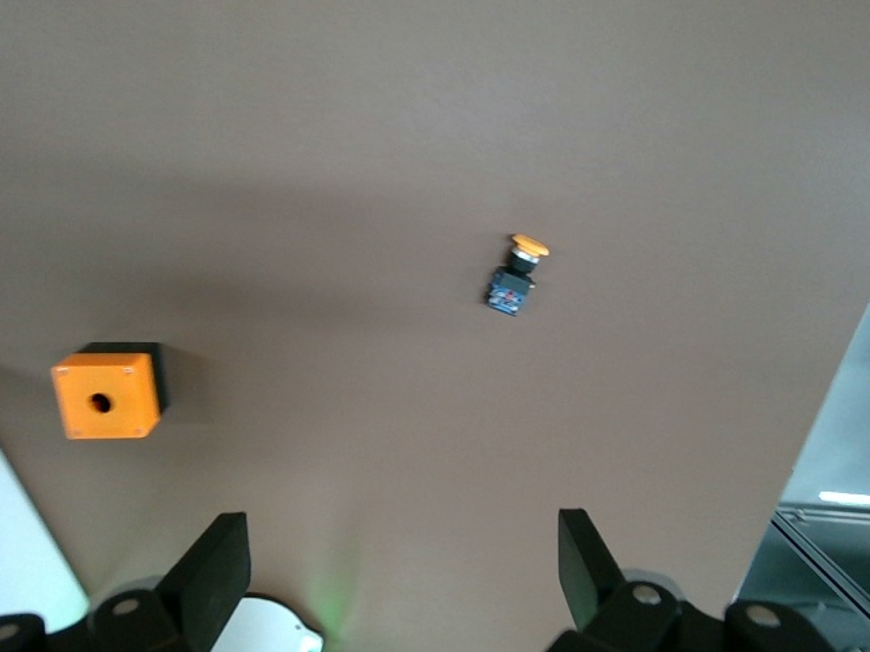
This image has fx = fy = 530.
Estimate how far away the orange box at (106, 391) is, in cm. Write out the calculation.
Physical size ≈ 8.2 cm
Edges: (106, 353), (106, 438)
Apparent size = 438 − 353 = 85 px
Depth = focal length × physical size ÷ apparent size = 530 × 8.2 ÷ 85 = 51.1 cm
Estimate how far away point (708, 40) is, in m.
0.499
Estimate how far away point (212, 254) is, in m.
0.523
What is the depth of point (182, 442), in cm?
58.8
